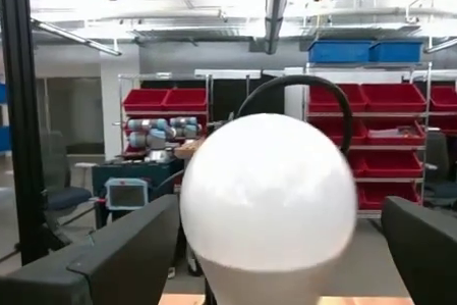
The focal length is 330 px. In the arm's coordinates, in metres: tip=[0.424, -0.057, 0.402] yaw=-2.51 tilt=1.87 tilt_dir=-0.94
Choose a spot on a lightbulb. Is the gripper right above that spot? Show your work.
Lightbulb: pixel (268, 188)
Spot straight below the gripper: (282, 206)
Offset right in the image ≈ -0.005 m
Offset up in the image ≈ -0.004 m
Image right, in the arm's axes = (cos(yaw), sin(yaw)) = (cos(-2.51), sin(-2.51)) = (-0.807, -0.590)
Image up, in the arm's axes = (-sin(yaw), cos(yaw)) = (0.590, -0.807)
Move = offset right · image right + offset up · image up = -0.005 · (-0.807, -0.590) + (-0.004) · (0.590, -0.807) = (0.002, 0.006) m
New position = tip + move = (0.424, -0.057) + (0.002, 0.006) = (0.426, -0.051) m
Length of the move = √(0.002² + 0.006²) = 0.006 m
Lined up (within 0.02 m)? 0.006 < 0.02, so yes
